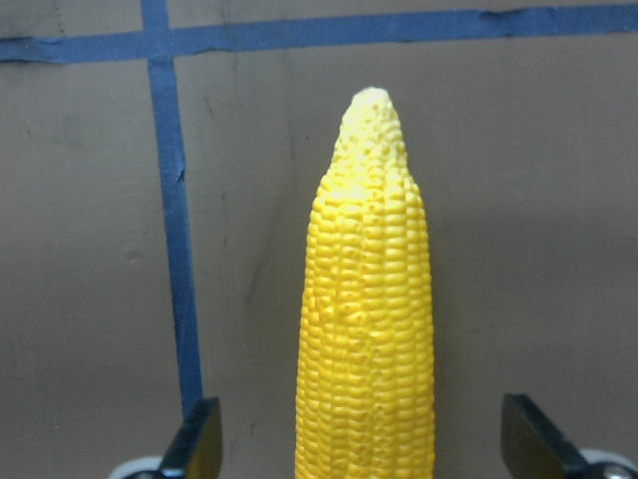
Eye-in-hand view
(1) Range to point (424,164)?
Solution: 17.9 centimetres.
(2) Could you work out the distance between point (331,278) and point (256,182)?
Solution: 5.8 centimetres.
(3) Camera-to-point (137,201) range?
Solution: 18.8 centimetres.
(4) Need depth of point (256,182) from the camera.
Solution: 18.4 centimetres.
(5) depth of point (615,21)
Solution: 16.5 centimetres.
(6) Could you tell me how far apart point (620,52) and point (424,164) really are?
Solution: 8.0 centimetres.
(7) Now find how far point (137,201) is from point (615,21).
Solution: 19.4 centimetres.
